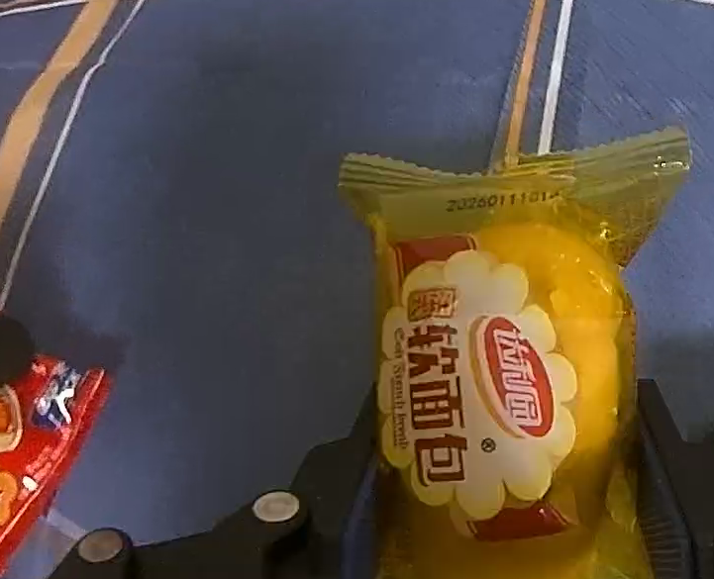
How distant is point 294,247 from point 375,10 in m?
0.094

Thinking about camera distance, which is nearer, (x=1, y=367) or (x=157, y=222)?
(x=1, y=367)

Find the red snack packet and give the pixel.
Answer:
[11, 444]

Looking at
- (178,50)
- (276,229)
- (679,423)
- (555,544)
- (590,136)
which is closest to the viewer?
(555,544)

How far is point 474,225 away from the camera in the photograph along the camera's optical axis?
100mm

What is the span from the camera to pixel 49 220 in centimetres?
22.1

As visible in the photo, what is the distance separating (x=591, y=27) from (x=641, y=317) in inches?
3.96

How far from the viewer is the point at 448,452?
8.5 centimetres

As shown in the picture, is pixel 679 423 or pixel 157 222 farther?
pixel 157 222

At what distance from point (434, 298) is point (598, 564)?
0.053m

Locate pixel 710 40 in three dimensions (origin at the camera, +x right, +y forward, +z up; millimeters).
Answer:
(113, 163, 82)

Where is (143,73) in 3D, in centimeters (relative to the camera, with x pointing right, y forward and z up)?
(-9.3, 23.3, 8.5)

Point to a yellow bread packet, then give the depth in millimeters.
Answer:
(507, 385), 85 millimeters

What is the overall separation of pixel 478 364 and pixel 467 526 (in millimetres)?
24

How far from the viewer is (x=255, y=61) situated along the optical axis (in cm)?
21.5

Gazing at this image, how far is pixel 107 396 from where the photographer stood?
186mm

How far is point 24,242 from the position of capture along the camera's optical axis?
222 mm

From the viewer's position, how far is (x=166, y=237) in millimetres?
199

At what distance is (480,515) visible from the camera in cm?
8.3
